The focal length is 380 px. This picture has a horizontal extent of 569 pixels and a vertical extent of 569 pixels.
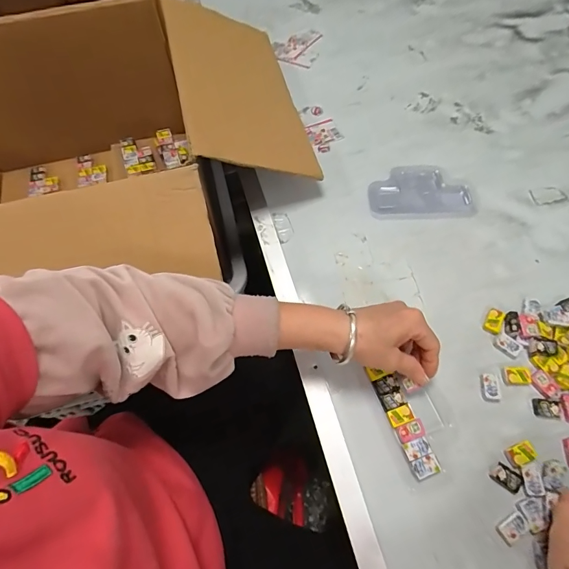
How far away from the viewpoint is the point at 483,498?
1.201 feet

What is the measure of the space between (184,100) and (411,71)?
0.383m

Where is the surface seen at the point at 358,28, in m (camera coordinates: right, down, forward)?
(0.131, -0.452, 0.675)

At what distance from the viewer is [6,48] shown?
55.6 cm

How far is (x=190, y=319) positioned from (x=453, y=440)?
0.947ft

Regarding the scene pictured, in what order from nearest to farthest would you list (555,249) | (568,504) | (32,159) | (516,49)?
(568,504), (555,249), (516,49), (32,159)

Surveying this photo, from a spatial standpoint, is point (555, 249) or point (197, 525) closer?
point (197, 525)

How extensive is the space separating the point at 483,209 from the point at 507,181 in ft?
0.209

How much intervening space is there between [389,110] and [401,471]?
0.500m

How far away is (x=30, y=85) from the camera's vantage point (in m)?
0.616

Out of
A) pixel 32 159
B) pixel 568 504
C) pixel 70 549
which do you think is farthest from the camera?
pixel 32 159

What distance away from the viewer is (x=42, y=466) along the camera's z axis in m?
0.216

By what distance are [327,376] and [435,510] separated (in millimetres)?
159

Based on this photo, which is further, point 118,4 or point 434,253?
point 118,4

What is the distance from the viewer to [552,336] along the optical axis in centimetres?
42.3

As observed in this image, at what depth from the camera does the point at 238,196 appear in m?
1.054

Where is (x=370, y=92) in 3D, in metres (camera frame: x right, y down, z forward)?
(0.136, -0.302, 0.605)

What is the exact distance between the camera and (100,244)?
393 millimetres

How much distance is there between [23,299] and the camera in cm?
23.8

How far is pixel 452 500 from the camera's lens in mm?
365

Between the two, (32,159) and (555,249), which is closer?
(555,249)

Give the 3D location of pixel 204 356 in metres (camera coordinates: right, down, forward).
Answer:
(-0.065, 0.058, 0.313)

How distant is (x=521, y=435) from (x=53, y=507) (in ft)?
1.341
